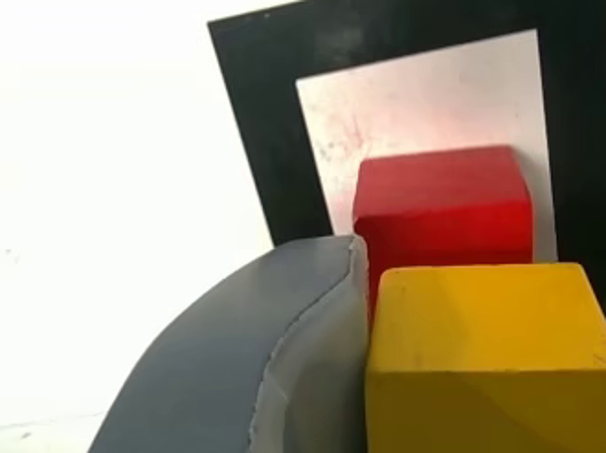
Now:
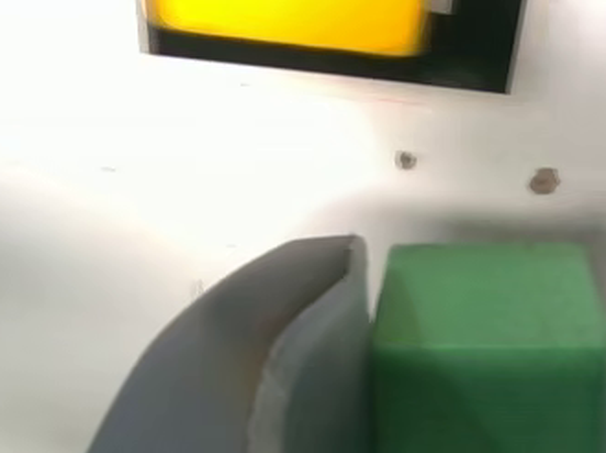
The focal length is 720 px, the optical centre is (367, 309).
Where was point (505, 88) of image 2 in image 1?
out of view
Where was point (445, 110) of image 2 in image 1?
hidden
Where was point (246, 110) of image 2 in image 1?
hidden
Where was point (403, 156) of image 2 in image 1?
hidden
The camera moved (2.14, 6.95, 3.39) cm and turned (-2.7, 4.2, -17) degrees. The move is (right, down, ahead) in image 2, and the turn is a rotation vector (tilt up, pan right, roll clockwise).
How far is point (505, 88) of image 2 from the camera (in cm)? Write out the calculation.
In image 1: out of view, so can't triangulate
Depth ≈ 18.6 cm
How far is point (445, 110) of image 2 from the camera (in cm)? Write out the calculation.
In image 1: hidden, so can't triangulate
Depth ≈ 19.1 cm
